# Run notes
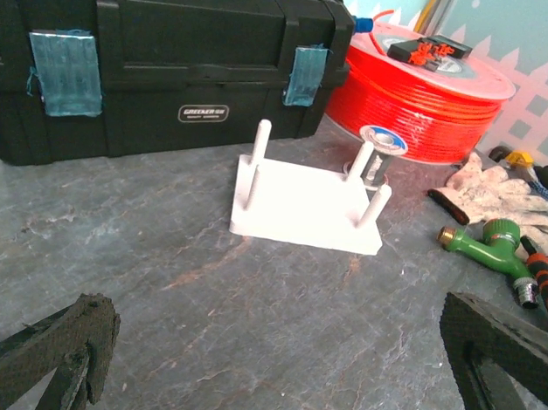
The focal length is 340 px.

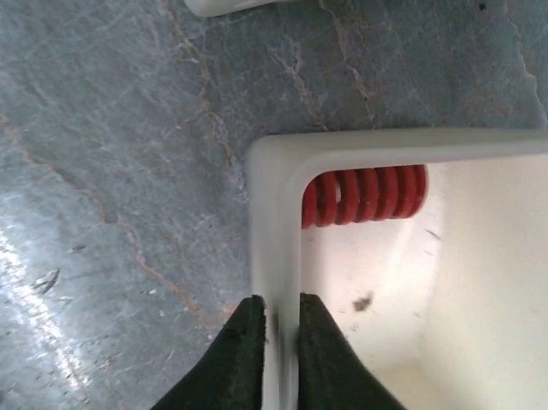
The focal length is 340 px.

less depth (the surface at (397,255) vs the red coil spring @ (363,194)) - The red coil spring @ (363,194)
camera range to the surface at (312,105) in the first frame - 47 cm
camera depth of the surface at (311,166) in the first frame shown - 47 cm
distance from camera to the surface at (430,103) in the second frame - 15 cm
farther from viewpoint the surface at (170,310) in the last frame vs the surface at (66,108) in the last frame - The surface at (170,310) in the last frame
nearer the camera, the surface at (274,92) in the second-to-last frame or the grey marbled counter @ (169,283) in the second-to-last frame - The grey marbled counter @ (169,283) in the second-to-last frame
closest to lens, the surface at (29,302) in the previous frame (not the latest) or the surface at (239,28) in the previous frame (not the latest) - The surface at (29,302) in the previous frame (not the latest)
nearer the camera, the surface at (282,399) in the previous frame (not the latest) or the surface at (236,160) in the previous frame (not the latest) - The surface at (282,399) in the previous frame (not the latest)
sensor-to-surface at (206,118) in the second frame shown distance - 12 cm
